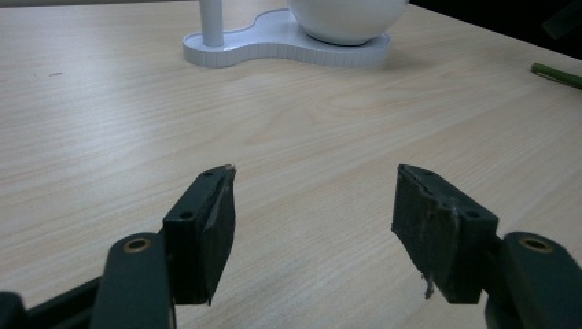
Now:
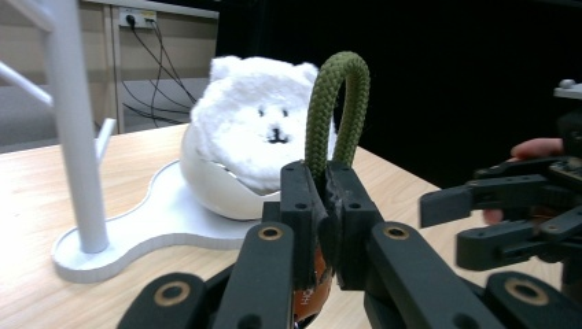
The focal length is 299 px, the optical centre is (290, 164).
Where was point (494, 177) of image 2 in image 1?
moved
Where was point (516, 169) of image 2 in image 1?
moved
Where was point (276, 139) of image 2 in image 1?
out of view
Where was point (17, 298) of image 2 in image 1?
[161, 66]
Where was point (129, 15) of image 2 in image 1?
out of view
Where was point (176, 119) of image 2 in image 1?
hidden
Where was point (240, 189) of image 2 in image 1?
out of view
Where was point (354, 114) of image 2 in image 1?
moved
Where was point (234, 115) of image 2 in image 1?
out of view
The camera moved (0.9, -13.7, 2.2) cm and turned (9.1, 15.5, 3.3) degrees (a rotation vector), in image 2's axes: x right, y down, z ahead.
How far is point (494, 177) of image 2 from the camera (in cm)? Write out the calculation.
Same point in image 1: it moved, so can't triangulate
Depth by eye ≈ 23.0 cm
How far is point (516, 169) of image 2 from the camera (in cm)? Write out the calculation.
Same point in image 1: it moved, so can't triangulate
Depth by eye ≈ 22.6 cm
